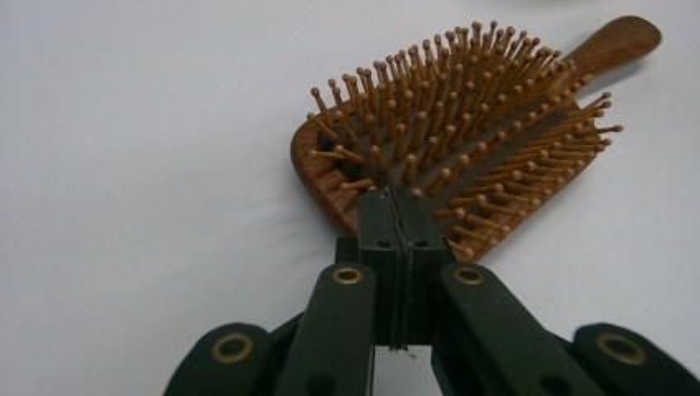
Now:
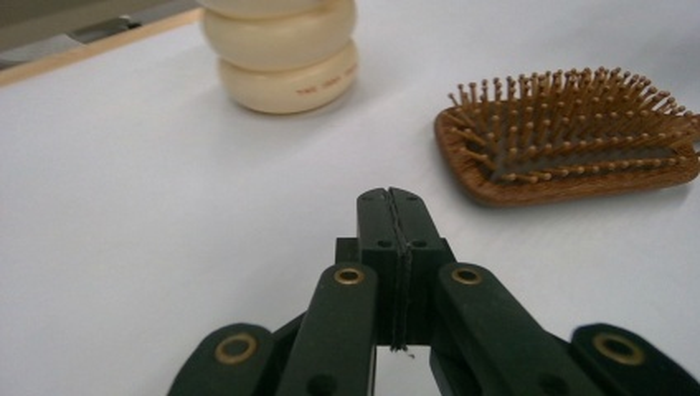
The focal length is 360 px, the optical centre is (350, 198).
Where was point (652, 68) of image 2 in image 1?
out of view
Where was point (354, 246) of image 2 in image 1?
on the gripper
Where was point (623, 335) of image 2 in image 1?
on the gripper
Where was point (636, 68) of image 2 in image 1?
out of view
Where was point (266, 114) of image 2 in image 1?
out of view
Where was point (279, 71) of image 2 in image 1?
out of view
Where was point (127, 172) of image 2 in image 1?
out of view
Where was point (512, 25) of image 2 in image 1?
out of view
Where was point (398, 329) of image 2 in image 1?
on the gripper
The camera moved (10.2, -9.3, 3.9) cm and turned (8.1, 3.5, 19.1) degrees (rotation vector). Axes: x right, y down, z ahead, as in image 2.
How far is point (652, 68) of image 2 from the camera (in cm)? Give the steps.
Same point in image 1: out of view, so can't triangulate
Estimated depth ~ 27.2 cm
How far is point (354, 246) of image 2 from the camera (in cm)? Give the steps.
Same point in image 1: it moves with the camera, so can't triangulate
Estimated depth ~ 9.0 cm
